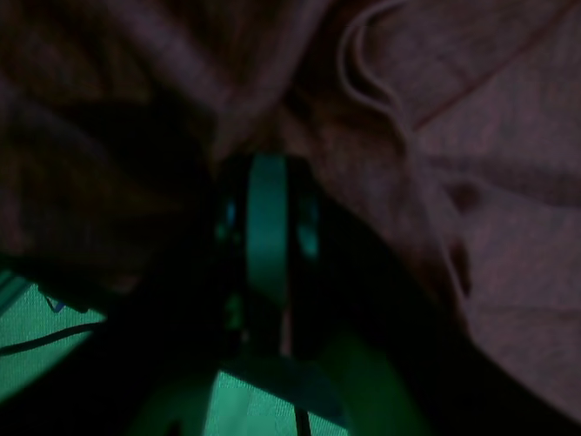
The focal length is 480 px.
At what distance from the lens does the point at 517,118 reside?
0.129m

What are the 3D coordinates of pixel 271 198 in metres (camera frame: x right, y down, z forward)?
(-0.004, -0.003, 0.089)

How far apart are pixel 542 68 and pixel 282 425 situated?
1.108m

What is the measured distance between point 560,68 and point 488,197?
0.120ft

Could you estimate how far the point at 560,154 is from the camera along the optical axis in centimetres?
13.4

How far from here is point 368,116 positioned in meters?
0.115

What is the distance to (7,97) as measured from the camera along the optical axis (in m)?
0.108

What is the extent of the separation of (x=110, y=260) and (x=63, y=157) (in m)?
0.027

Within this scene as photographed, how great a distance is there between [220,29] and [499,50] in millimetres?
68

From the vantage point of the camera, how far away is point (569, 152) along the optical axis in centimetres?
13.4

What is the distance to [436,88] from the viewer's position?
0.120 metres

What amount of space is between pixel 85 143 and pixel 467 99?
0.096 m

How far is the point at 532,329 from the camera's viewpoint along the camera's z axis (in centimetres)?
14.5

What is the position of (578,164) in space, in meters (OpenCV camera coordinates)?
(0.080, -0.015, 0.136)

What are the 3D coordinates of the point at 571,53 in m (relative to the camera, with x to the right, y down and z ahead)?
(0.070, -0.041, 0.122)

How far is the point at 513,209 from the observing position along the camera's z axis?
13.4 centimetres

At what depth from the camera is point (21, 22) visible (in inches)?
4.07

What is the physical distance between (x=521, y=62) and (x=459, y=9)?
2.3cm
